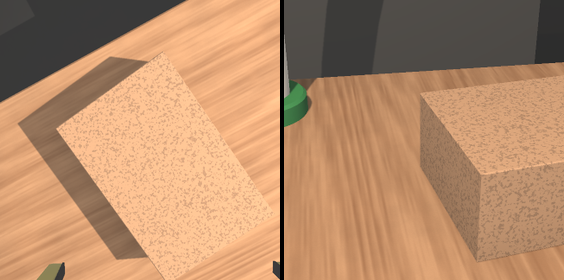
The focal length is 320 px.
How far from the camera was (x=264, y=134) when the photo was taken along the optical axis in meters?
0.397

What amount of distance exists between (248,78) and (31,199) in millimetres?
298

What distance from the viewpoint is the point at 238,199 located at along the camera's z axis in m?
0.330

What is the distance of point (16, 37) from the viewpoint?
1.102 metres

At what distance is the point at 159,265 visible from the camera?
0.332 m

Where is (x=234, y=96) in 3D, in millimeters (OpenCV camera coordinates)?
(111, -51, 392)

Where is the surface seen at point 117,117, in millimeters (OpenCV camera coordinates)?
(-22, -22, 319)

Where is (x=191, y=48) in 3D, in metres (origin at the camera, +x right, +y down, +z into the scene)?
(0.060, -0.107, 0.385)

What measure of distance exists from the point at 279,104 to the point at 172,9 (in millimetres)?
168

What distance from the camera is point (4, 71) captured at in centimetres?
110.8

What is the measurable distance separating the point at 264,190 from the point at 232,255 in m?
0.090

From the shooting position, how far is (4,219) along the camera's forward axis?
39.0cm

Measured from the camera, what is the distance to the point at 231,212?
33.1cm

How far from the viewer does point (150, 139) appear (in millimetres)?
322

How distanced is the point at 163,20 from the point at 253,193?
21.6 centimetres

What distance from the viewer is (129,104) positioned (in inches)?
12.54
